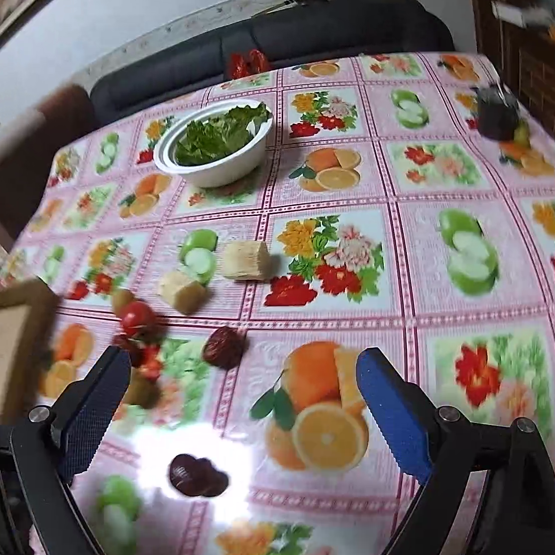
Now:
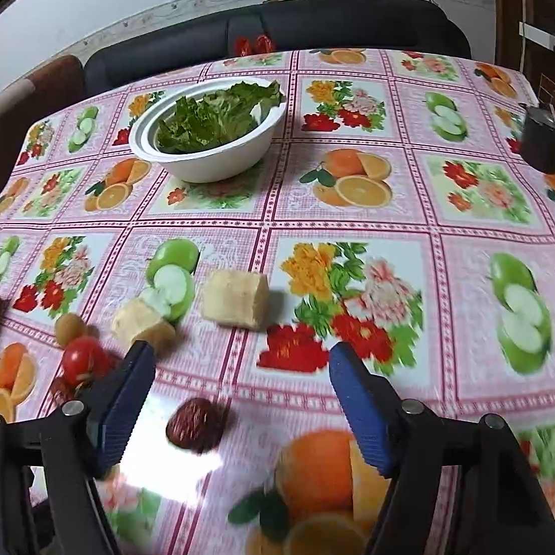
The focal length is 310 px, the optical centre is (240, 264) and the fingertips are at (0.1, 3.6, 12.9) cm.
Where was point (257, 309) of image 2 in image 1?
[260, 264]
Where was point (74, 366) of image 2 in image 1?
[132, 322]
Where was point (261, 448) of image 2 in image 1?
[271, 360]
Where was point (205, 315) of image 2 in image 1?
[225, 275]
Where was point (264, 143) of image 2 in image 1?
[260, 151]
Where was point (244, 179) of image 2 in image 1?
[246, 180]
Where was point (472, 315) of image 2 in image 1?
[425, 256]
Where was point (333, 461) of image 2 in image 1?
[323, 364]
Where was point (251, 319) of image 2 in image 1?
[257, 271]
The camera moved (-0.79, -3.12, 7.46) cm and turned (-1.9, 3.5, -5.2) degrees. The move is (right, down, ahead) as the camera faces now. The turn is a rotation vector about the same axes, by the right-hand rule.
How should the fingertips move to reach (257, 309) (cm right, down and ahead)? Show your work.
In image 1: (260, 264)
Lens distortion: small
Corrected for the turn = (260, 264) rotated by (1.9, -3.5, 5.2) degrees = (241, 255)
Parallax in y = 255 - 309 = -54 px
Pixels from centre = 255 - 264 = -9 px
Depth = (focal length * move down - pixels from centre * move ahead) / parallax = (310 * (-3.12) - (-9) * 7.46) / (-54) = (-967.2 - (-67.14)) / (-54) = -900.06 / (-54) = 16.7 cm
Right of the camera = (x - centre x) * depth / focal length = (257 - 240) * 16.7 / 310 = 0.9 cm
Down from the camera = (y - centre y) * depth / focal length = (309 - 264) * 16.7 / 310 = 2.4 cm
Offset = (right, down, depth) - fingertips = (0.9, 2.4, 16.7) - (0.1, 3.6, 12.9) = (0.8, -1.2, 3.8) cm
Between the fingers? no
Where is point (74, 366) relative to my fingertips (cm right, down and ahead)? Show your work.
In image 1: (132, 322)
Lens distortion: too large to triangulate
Depth by eye ≈ 15.7 cm
Right of the camera ≈ -9.8 cm
Down from the camera ≈ 6.0 cm
Offset = (right, down, depth) - fingertips = (-9.8, 6.0, 15.7) - (0.1, 3.6, 12.9) = (-9.9, 2.4, 2.8) cm
Between the fingers? no
